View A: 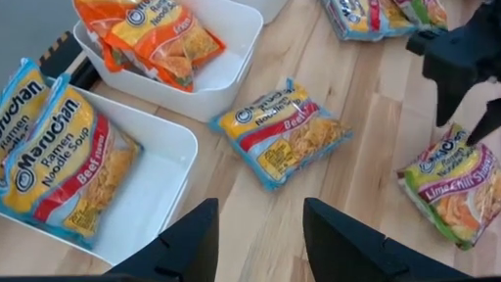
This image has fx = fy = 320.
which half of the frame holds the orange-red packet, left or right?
Left.
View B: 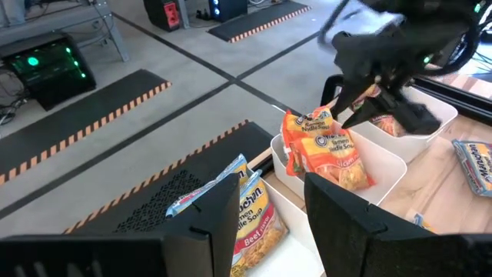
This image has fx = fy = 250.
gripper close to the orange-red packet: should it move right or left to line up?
Right.
